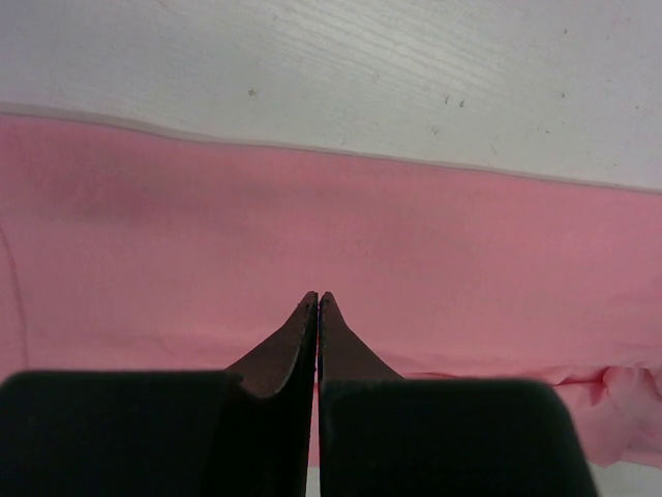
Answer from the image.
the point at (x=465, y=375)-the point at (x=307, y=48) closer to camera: The point at (x=307, y=48).
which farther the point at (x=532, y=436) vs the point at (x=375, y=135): The point at (x=375, y=135).
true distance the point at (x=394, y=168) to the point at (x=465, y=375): 157 millimeters.
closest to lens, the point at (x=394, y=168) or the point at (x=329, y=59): The point at (x=329, y=59).
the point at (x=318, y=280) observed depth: 214 millimeters.
